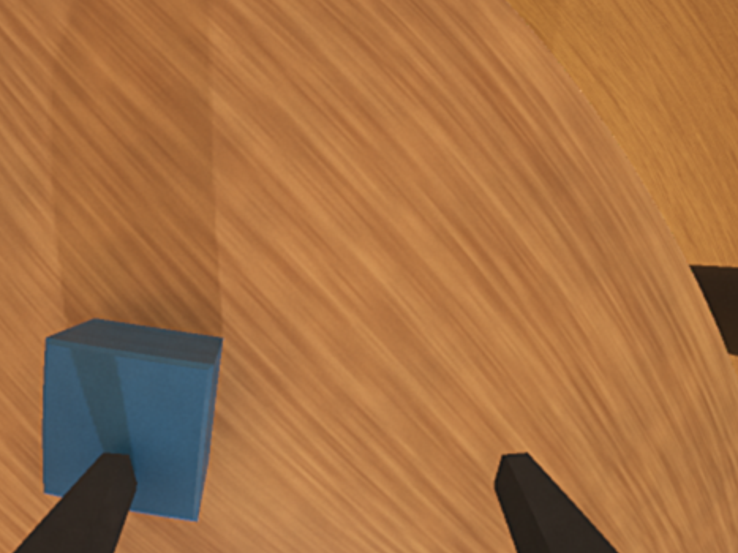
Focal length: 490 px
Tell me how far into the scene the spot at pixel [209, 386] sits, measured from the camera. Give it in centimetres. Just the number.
12.6
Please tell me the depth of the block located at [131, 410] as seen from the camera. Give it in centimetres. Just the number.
12.0
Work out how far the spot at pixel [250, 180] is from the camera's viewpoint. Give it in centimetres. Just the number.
17.5
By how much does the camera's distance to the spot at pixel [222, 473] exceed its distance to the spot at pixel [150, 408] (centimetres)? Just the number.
5.4
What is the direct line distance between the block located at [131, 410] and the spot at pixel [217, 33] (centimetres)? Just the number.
14.1
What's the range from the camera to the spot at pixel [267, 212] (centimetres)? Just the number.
17.7
